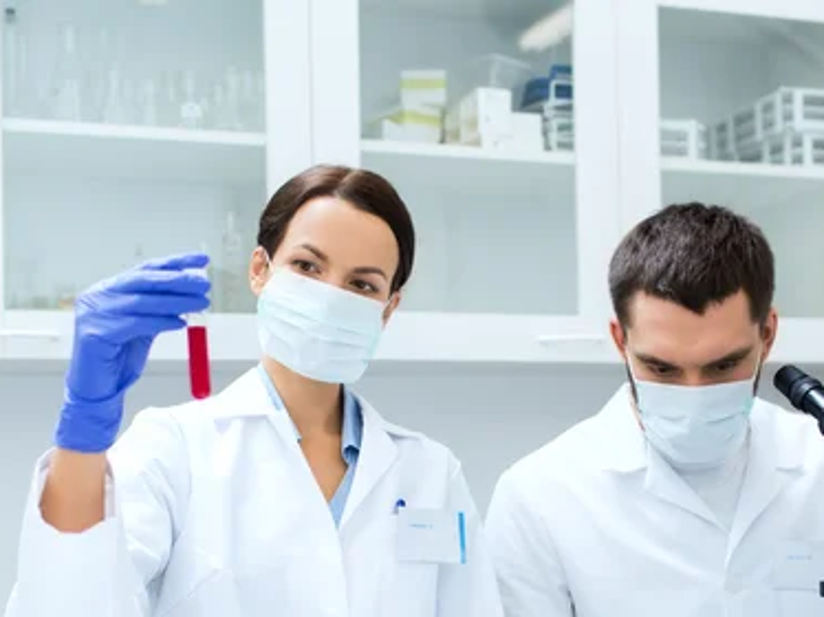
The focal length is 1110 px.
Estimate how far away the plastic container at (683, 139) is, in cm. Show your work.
Edge pixels: (659, 139), (706, 139)
Physical size ~ 9.8 cm
Size in pixels = 706 - 659 = 47 px
Distance = focal length * physical size / size in pixels = 1110 * 9.8 / 47 = 231.4 cm
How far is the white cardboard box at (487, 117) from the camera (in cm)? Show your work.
Edge pixels: (484, 87), (484, 147)
Physical size ~ 12.2 cm
Size in pixels = 147 - 87 = 60 px
Distance = focal length * physical size / size in pixels = 1110 * 12.2 / 60 = 225.7 cm
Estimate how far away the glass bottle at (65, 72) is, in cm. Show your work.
Edge pixels: (67, 24), (67, 120)
Physical size ~ 17.5 cm
Size in pixels = 120 - 24 = 96 px
Distance = focal length * physical size / size in pixels = 1110 * 17.5 / 96 = 202.3 cm
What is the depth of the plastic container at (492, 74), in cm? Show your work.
Edge pixels: (462, 71), (530, 71)
Physical size ~ 13.9 cm
Size in pixels = 530 - 462 = 68 px
Distance = focal length * physical size / size in pixels = 1110 * 13.9 / 68 = 226.9 cm
